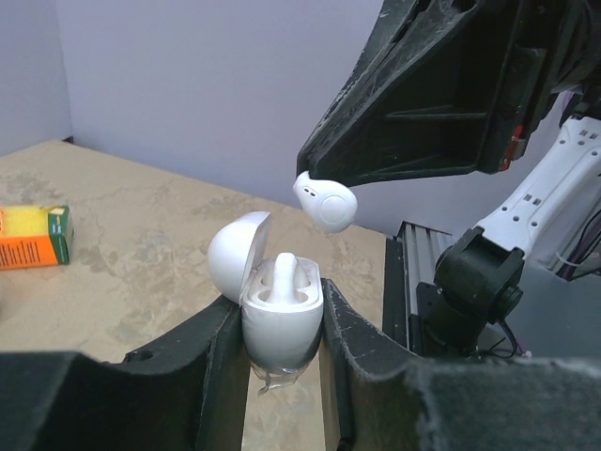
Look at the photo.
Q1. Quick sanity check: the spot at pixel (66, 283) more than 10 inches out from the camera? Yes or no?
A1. yes

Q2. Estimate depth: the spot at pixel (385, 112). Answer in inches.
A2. 5.1 inches

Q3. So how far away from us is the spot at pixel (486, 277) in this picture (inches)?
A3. 15.1 inches

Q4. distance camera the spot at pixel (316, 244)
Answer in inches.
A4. 24.1 inches

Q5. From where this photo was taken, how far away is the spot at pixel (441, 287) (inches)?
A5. 16.7 inches

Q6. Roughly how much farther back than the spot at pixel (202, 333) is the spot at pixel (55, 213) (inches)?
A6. 14.6 inches

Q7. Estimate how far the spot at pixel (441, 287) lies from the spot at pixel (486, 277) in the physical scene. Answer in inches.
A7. 2.2 inches

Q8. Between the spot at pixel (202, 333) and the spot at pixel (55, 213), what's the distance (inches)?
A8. 18.7 inches

